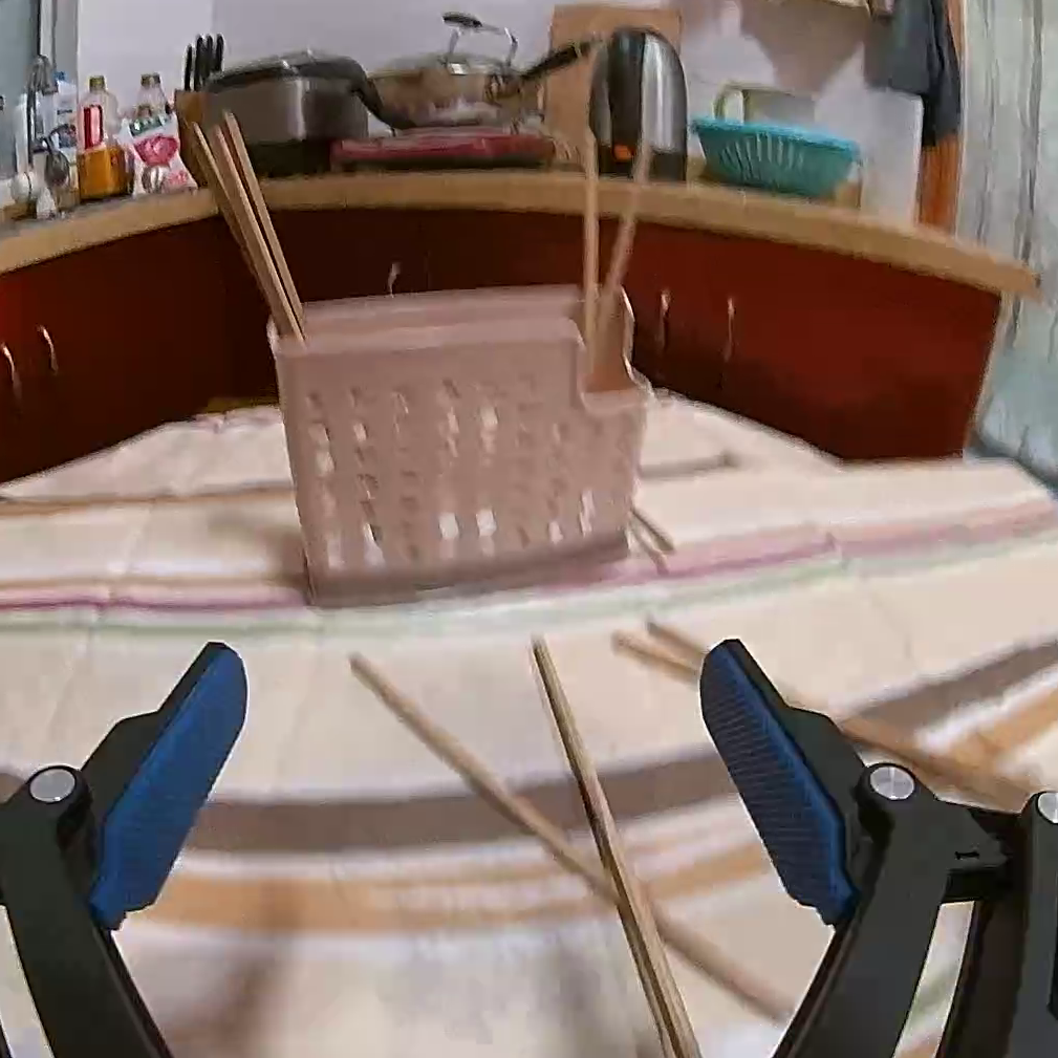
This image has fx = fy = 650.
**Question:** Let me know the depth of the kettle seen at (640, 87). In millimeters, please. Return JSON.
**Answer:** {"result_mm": 721}

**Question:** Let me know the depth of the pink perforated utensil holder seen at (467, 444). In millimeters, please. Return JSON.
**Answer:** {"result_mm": 297}

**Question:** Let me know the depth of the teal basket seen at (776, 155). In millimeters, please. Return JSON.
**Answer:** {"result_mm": 801}

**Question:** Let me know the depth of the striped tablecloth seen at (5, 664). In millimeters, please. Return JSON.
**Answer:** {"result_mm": 273}

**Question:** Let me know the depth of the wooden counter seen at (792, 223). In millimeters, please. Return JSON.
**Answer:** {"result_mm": 597}

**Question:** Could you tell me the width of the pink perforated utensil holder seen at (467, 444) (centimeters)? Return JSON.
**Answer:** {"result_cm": 18}

